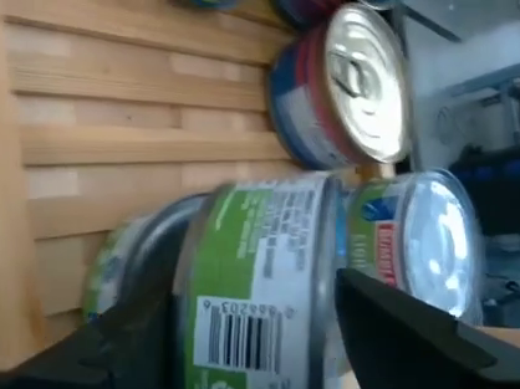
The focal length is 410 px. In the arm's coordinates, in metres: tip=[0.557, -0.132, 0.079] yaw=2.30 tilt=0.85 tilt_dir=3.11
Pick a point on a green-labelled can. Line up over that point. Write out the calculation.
Green-labelled can: at (254, 328)
Where the gripper would land: (128, 299)
Gap right in the picture ≈ -0.017 m (as if seen from straight overhead; perspective puts the point's pixel right of the landing spot)
Gap up in the picture ≈ -0.008 m
Picture right, in the arm's axes = (cos(yaw), sin(yaw)) = (cos(2.30), sin(2.30)) = (-0.666, 0.746)
Picture up, in the arm's axes = (-sin(yaw), cos(yaw)) = (-0.746, -0.666)
Move = gap right × picture right + gap up × picture up = -0.017 × (-0.666, 0.746) + (-0.008) × (-0.746, -0.666) = (0.017, -0.007) m
Goal = tip + move = (0.557, -0.132) + (0.017, -0.007) = (0.574, -0.139) m
Length of the move = √(0.017² + (-0.007)²) = 0.018 m
Lined up already (within 0.02 m)? 0.018 < 0.02, so yes
